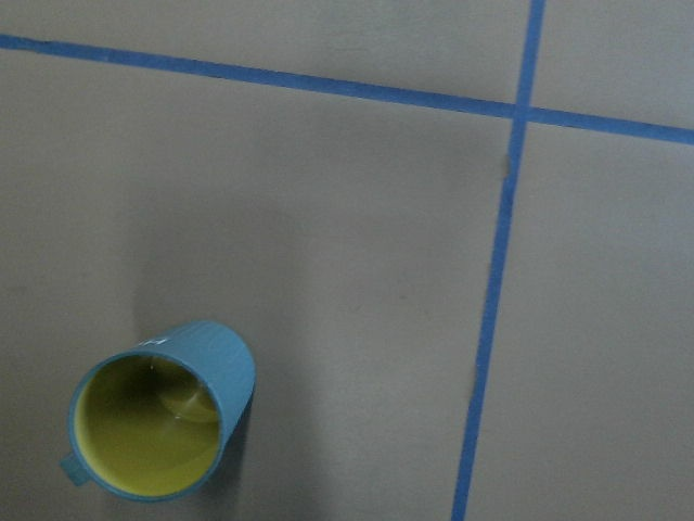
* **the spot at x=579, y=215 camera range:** 35cm
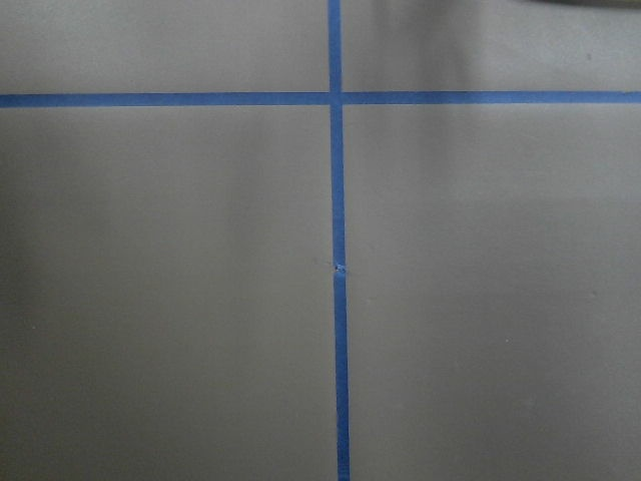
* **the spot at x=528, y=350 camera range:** 37cm
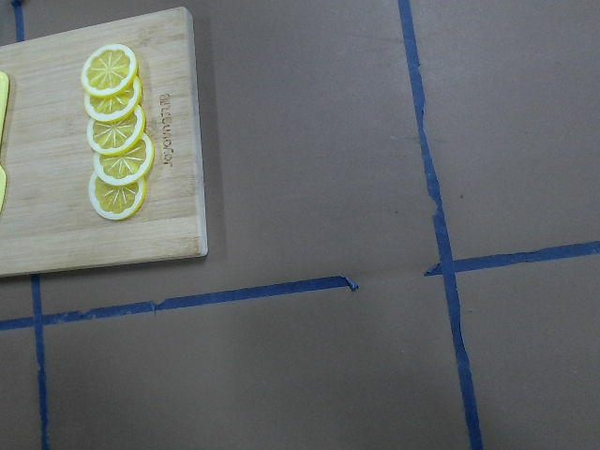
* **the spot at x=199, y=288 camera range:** 40cm
